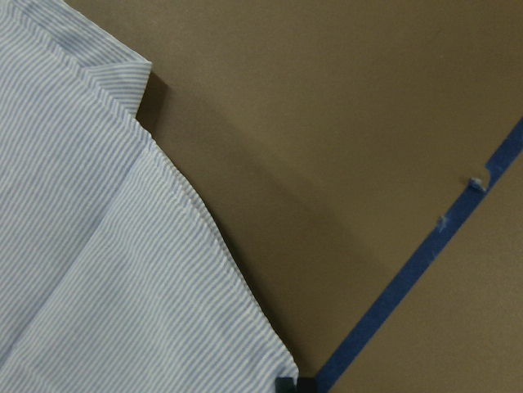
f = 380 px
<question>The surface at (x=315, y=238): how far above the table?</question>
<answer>roughly 0 in</answer>
